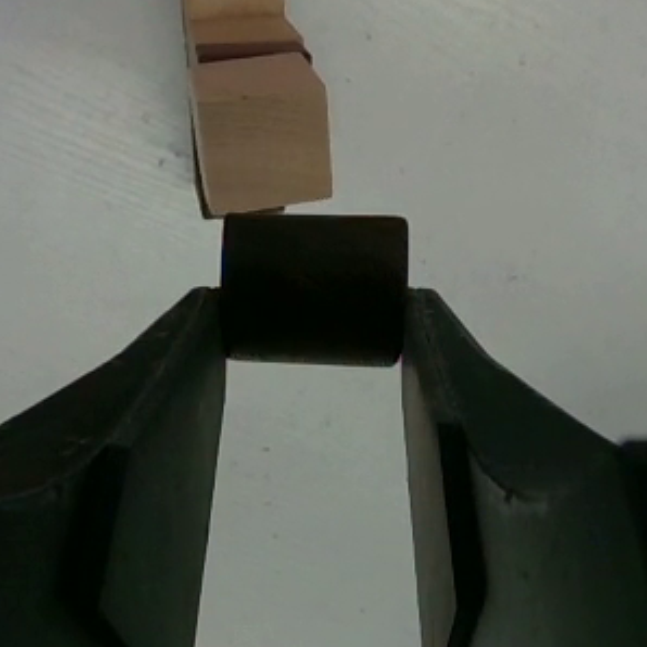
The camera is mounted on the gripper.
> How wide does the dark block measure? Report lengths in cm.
Roughly 3.3 centimeters
